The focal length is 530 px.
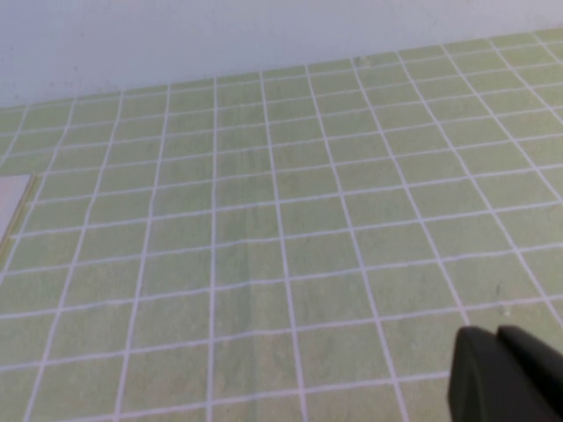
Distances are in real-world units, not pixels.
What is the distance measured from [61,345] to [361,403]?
0.579 feet

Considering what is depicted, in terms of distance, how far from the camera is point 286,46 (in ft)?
1.818

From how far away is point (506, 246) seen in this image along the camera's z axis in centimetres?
34.6

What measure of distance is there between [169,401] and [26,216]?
0.214 metres

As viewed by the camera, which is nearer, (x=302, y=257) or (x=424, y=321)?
(x=424, y=321)

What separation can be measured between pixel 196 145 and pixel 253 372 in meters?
0.243

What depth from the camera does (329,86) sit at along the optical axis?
53.1cm

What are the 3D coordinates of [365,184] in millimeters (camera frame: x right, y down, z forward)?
(66, -29, 408)

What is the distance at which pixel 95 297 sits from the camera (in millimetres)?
343

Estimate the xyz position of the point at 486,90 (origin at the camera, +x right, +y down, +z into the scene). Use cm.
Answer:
(19.0, -12.1, 49.3)

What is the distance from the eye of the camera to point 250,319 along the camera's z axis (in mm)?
318

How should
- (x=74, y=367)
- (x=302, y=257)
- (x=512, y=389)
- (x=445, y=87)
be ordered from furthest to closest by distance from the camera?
(x=445, y=87), (x=302, y=257), (x=74, y=367), (x=512, y=389)

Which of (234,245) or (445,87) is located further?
(445,87)

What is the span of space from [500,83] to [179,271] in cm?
34.9

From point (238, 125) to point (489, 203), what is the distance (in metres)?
0.231

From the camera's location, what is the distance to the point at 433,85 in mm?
511

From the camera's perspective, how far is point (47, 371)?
303 mm

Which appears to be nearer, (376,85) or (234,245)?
(234,245)

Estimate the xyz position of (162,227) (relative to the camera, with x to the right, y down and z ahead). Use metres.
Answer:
(-0.086, 0.003, 0.391)

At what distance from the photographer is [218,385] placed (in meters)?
0.287

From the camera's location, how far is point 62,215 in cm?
41.2

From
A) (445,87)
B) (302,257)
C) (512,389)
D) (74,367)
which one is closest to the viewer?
(512,389)

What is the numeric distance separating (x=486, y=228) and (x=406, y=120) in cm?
14.7
